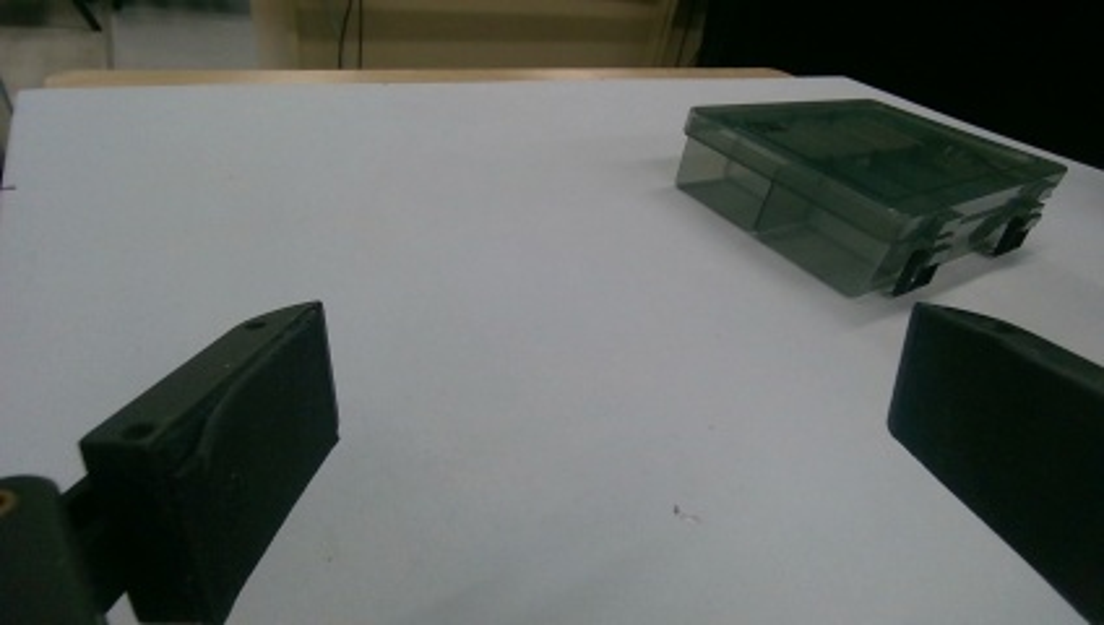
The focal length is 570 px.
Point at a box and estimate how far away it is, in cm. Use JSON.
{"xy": [865, 183], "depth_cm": 26.7}
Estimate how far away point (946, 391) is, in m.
0.086
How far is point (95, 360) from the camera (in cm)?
16.5
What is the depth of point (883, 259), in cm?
25.2
